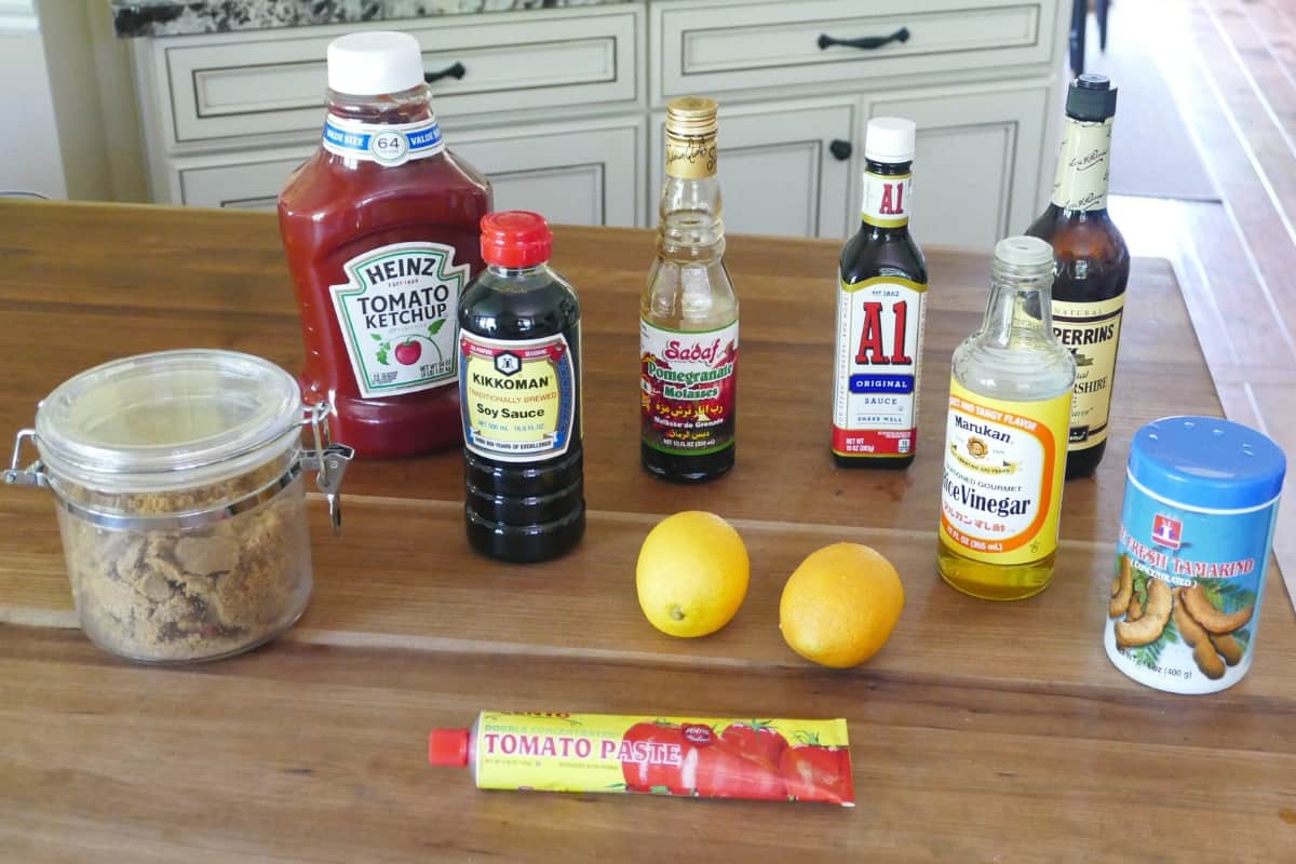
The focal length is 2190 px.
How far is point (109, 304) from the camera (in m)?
1.54
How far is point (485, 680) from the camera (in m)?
1.14
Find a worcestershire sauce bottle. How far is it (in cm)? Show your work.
Pixel: (1084, 266)
Edges: (1084, 76), (1089, 472)
Span in the image = √((1089 - 1084)² + (472 - 76)²) = 396 px
Actual span ≈ 22.5 cm
Depth = focal length × actual span / span in the image = 2190 × 22.5 / 396 = 124.4 cm
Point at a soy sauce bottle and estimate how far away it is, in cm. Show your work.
Pixel: (521, 396)
Edges: (513, 210), (524, 563)
Span in the image = √((524 - 513)² + (563 - 210)²) = 353 px
Actual span ≈ 18.9 cm
Depth = focal length × actual span / span in the image = 2190 × 18.9 / 353 = 117.3 cm
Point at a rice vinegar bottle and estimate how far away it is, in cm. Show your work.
Pixel: (1006, 434)
Edges: (990, 597), (1024, 238)
Span in the image = √((1024 - 990)² + (597 - 238)²) = 361 px
Actual span ≈ 19.1 cm
Depth = focal length × actual span / span in the image = 2190 × 19.1 / 361 = 115.9 cm
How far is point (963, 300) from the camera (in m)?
1.54
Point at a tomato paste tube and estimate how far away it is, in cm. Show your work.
Pixel: (653, 754)
Edges: (428, 746), (848, 761)
Span in the image = √((848 - 428)² + (761 - 746)²) = 420 px
Actual span ≈ 20.3 cm
Depth = focal length × actual span / span in the image = 2190 × 20.3 / 420 = 105.8 cm
